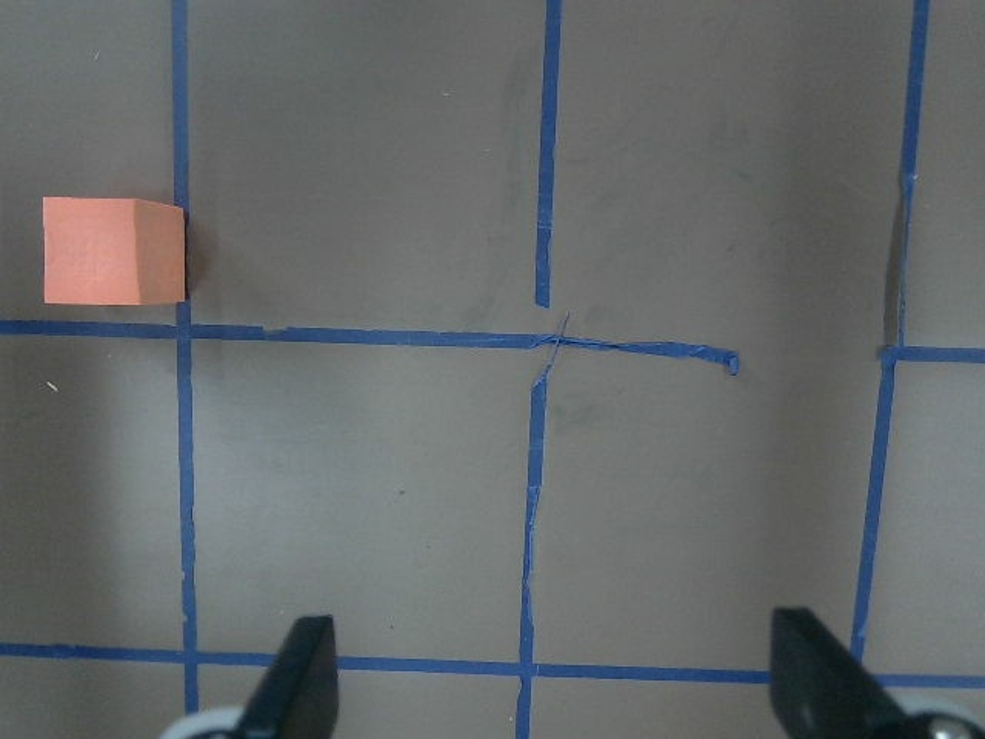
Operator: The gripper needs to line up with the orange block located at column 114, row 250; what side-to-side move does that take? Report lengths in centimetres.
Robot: 24.2 centimeters to the left
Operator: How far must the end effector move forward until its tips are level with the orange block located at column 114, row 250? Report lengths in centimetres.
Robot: about 27.4 centimeters
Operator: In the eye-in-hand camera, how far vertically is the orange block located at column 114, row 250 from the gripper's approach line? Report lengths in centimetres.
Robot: 10.2 centimeters up
